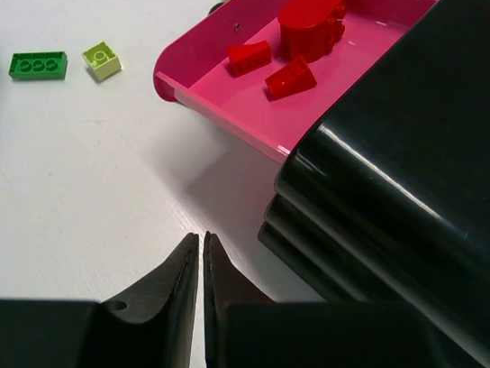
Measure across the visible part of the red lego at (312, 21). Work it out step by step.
Real size ~ 4.8 cm
Edge pixels: (278, 21), (340, 21)
Size in the image = 340 - 278 = 62 px
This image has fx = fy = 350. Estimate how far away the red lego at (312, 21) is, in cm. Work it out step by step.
Distance from the camera = focal length * real size / size in the image = 350 * 4.8 / 62 = 27.1 cm
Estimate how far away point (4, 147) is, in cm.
39.5
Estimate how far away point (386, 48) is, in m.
0.269
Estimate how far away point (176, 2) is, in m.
0.468
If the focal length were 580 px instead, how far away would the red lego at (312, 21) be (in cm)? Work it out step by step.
Distance from the camera = focal length * real size / size in the image = 580 * 4.8 / 62 = 44.9 cm
